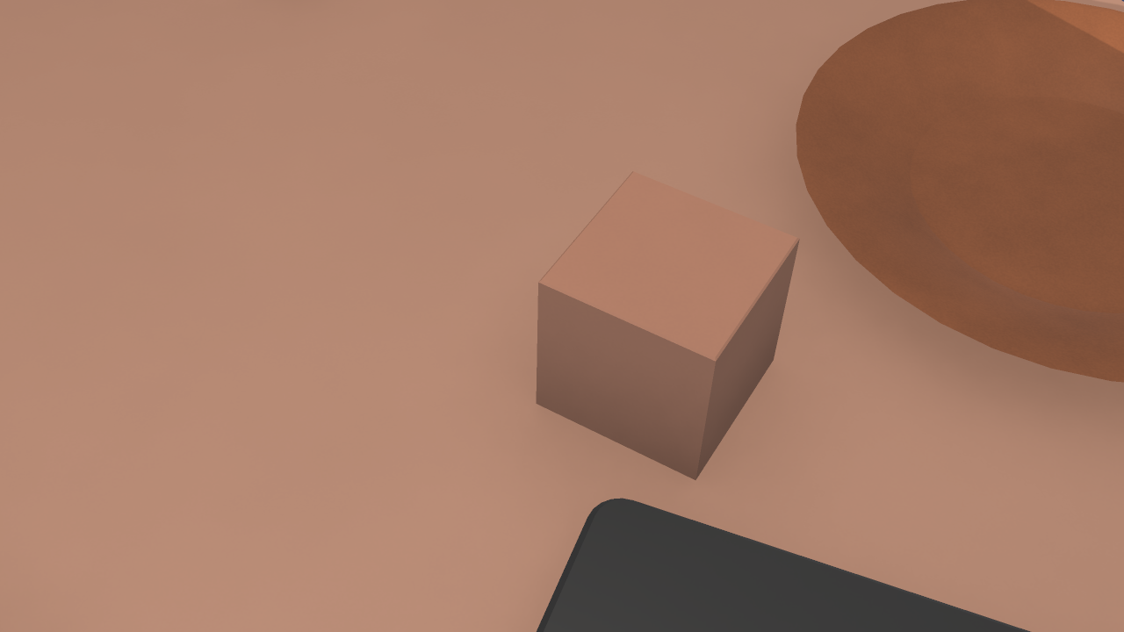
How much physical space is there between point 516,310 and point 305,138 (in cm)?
10.7

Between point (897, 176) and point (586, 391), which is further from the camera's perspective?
point (897, 176)

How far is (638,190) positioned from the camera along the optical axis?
14.57 inches

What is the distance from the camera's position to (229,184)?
442 mm

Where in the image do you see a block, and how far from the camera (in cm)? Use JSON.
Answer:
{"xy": [661, 321], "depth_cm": 33.7}

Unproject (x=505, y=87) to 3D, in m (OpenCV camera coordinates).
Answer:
(-0.020, -0.081, 0.481)

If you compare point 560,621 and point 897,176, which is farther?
point 897,176

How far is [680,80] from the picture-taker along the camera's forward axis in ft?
1.595

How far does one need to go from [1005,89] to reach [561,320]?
0.716 ft

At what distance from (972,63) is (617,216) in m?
0.187

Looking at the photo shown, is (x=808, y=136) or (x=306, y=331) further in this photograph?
(x=808, y=136)

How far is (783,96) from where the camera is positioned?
481 mm

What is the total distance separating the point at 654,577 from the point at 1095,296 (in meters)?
0.176

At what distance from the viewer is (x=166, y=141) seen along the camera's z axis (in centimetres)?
45.6

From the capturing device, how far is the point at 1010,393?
39.1cm

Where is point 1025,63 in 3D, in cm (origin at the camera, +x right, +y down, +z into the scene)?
(16.6, -9.0, 48.3)

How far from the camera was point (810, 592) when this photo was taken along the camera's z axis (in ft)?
1.084

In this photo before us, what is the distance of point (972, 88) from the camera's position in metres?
0.477
